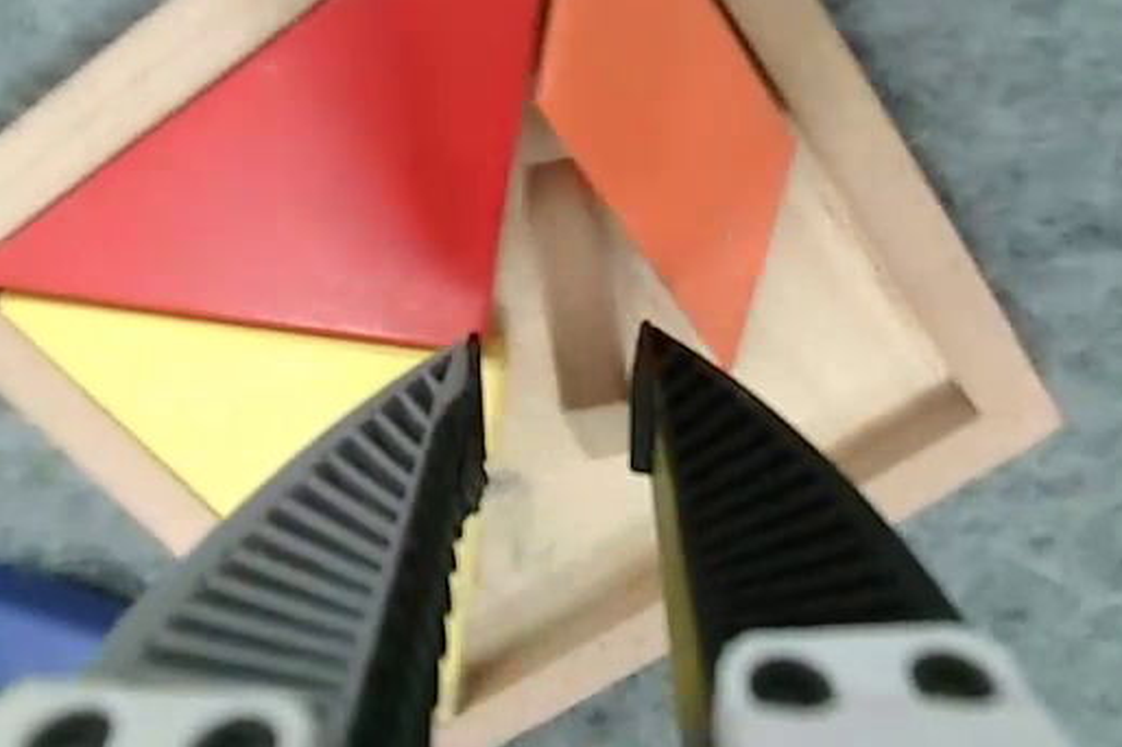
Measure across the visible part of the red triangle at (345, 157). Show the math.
Physical span ~ 4.9 cm
Edge pixels: (263, 48), (474, 329)
Span in the image = sqrt((474 - 263)**2 + (329 - 48)**2) = 351 px
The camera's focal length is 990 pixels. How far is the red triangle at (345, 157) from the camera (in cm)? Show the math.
Depth = focal length * physical span / span in the image = 990 * 4.9 / 351 = 13.8 cm
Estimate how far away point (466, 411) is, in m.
0.12
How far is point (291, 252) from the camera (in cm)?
14.1
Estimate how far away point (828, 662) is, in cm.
7.4
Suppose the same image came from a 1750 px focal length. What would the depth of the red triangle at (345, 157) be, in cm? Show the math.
Depth = focal length * physical span / span in the image = 1750 * 4.9 / 351 = 24.4 cm
